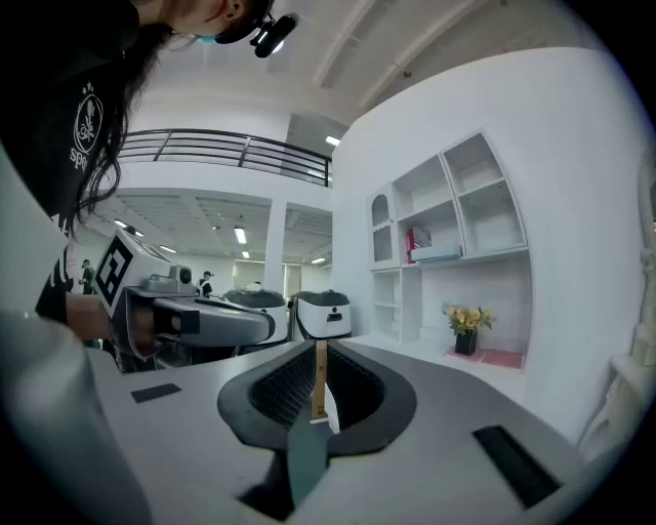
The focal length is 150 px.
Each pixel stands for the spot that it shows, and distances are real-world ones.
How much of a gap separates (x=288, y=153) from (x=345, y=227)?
5.960 ft

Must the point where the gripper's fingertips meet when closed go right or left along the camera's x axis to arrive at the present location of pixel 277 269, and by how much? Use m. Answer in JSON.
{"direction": "left", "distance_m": 0.636}

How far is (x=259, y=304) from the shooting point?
116.1 centimetres

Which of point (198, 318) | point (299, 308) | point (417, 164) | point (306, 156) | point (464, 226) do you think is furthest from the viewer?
point (306, 156)

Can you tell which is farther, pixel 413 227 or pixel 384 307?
pixel 384 307

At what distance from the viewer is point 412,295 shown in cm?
98.0

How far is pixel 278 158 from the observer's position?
233.3cm

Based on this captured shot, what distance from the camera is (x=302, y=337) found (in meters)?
1.346

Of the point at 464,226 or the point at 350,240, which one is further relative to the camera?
the point at 350,240

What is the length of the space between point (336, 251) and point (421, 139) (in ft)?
5.511

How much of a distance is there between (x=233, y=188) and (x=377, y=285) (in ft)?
7.205

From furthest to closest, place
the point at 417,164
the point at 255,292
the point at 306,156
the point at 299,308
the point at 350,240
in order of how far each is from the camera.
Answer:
the point at 306,156 → the point at 350,240 → the point at 299,308 → the point at 255,292 → the point at 417,164

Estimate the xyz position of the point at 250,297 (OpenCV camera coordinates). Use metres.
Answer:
(-0.605, 0.276, 1.148)

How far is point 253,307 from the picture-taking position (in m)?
1.119

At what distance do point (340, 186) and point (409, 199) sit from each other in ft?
4.720

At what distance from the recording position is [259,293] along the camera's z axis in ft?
3.944

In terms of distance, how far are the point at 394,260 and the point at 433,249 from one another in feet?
1.058

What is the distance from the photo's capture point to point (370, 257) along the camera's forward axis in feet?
3.996

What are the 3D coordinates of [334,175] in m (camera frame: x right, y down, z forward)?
(0.139, -1.551, 2.542)

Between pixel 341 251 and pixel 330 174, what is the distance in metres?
1.704

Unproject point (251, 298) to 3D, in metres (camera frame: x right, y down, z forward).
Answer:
(-0.595, 0.283, 1.144)

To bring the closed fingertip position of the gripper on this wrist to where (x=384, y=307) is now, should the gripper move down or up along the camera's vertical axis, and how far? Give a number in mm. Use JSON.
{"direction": "down", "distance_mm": 306}

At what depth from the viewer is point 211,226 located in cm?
309.4

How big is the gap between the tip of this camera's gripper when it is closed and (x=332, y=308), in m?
1.381

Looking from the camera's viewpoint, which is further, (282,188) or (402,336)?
(282,188)

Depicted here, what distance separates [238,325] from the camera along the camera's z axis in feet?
0.364

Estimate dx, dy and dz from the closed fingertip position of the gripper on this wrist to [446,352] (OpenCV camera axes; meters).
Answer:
(0.674, 0.444, 0.562)
